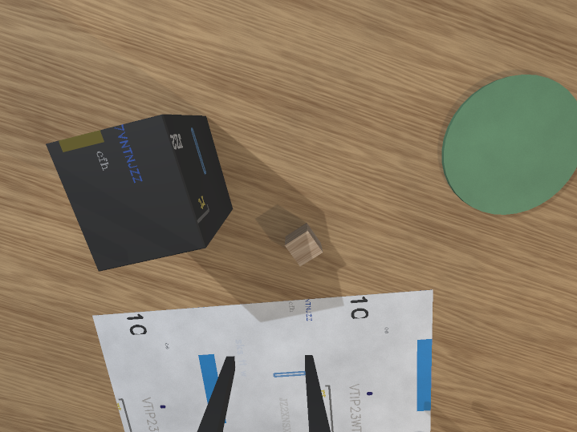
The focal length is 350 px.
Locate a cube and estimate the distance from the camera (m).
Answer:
(303, 244), 0.262 m

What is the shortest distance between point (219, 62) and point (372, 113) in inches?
4.61

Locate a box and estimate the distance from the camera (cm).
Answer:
[144,188], 18.3 cm

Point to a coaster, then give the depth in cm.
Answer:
(512, 144), 25.5 cm

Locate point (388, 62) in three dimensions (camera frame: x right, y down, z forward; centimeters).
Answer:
(7.1, -10.9, 24.5)

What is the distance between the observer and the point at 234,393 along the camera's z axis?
1.067ft

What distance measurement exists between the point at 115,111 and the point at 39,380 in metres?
0.264

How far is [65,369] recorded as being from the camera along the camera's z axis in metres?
0.322

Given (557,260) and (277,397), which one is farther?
(277,397)

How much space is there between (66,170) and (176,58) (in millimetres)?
117

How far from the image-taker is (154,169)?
0.590ft

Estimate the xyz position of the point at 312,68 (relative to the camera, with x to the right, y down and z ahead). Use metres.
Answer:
(0.017, -0.106, 0.247)

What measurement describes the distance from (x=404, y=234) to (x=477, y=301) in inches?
3.56

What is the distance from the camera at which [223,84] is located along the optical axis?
0.825ft

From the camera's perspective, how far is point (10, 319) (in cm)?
30.8

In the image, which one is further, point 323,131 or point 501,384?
point 501,384

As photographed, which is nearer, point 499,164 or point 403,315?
point 499,164

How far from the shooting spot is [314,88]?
0.251m

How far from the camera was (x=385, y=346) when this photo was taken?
30.8cm

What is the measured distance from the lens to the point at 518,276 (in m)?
0.288
